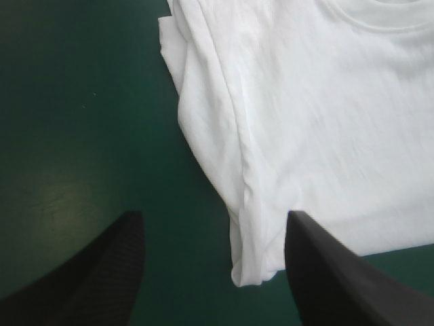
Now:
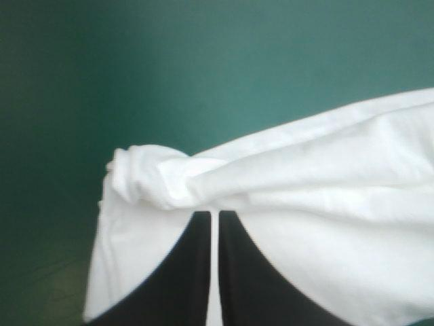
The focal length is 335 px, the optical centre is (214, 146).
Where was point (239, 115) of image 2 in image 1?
out of view
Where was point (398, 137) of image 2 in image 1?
out of view
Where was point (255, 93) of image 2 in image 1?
out of view
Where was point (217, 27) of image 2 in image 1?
out of view
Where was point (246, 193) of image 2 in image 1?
out of view
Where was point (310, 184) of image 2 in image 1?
out of view
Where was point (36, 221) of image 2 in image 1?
out of view
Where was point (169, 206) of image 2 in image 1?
out of view
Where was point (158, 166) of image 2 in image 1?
out of view
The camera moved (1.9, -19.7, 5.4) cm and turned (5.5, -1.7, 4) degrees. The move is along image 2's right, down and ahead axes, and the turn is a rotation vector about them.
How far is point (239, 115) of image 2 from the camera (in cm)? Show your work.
In image 1: out of view, so can't triangulate
Estimated depth ≈ 23.5 cm
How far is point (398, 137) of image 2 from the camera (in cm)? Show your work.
In image 1: out of view, so can't triangulate
Estimated depth ≈ 22.5 cm
